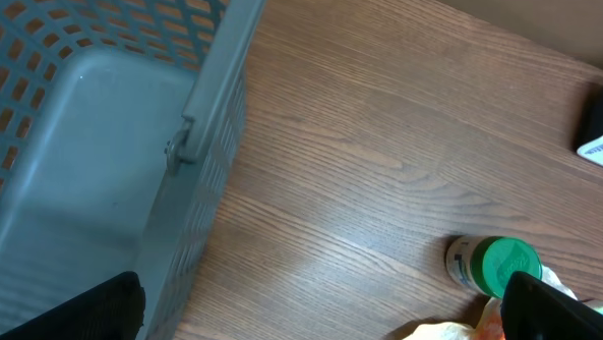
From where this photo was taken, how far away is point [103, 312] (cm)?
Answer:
About 7.5 centimeters from the camera.
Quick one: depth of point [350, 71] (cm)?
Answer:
Roughly 46.3 centimeters from the viewpoint.
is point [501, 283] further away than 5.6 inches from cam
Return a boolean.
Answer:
False
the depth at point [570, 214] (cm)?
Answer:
Close to 43.8 centimeters.
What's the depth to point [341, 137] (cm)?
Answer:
Looks like 44.5 centimeters.
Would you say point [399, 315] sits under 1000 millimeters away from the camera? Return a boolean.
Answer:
True
